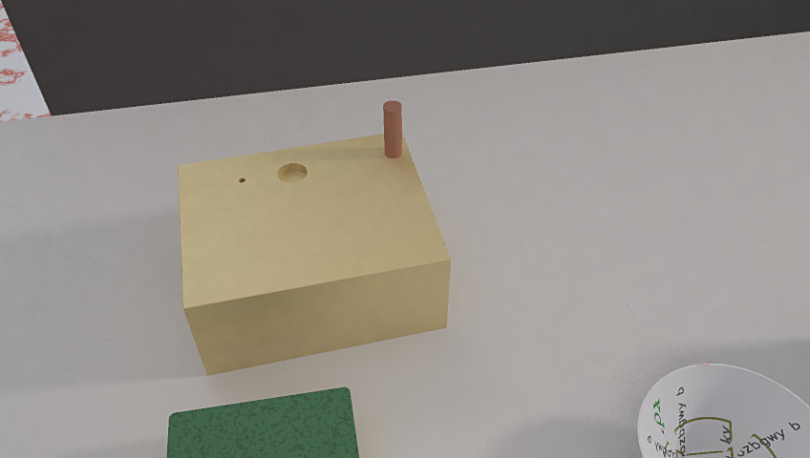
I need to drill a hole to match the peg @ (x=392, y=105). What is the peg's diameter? 1.2 cm
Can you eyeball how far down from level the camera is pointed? 46 degrees
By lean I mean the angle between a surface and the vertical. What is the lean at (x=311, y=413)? 90 degrees
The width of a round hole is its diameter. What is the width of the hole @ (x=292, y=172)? 2.0 cm
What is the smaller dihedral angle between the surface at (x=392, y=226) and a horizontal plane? 0 degrees
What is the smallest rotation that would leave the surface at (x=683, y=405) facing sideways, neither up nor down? 38 degrees
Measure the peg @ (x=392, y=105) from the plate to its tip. 4.0 cm
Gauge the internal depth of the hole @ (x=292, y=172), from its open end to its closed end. 0.7 cm
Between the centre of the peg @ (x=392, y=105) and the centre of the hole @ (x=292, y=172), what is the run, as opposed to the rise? 7.1 cm
